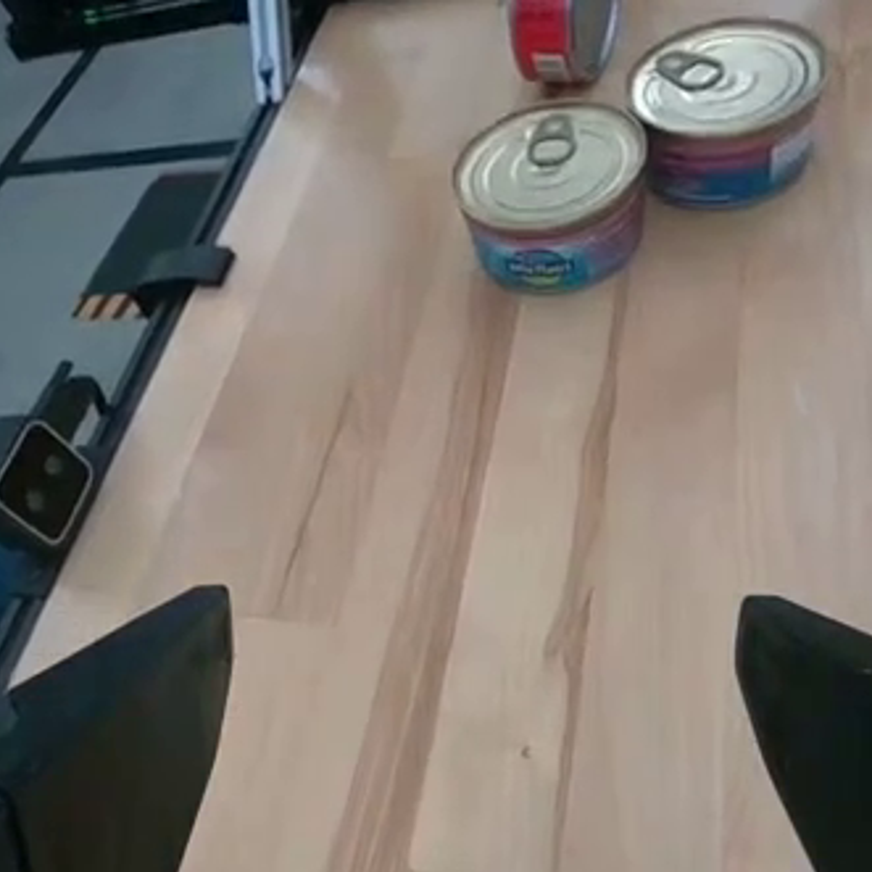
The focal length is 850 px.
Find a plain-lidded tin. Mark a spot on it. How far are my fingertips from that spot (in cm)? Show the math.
Where the fingertips would meet: pixel (497, 622), depth: about 10.9 cm
Plain-lidded tin: pixel (731, 80), depth: about 37.1 cm
Ahead = object depth - fingertip depth = 37.1 - 10.9 = 26.2 cm
Right of the fingertips: about 12.8 cm
Down from the fingertips: about -19.3 cm
Total distance = sqrt(ahead^2 + right^2 + down^2) = sqrt(26.2^2 + 12.8^2 + (-19.3)^2) = 35.0 cm
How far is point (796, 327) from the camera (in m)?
0.340
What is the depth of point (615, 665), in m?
0.284
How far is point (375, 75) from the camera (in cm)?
53.6
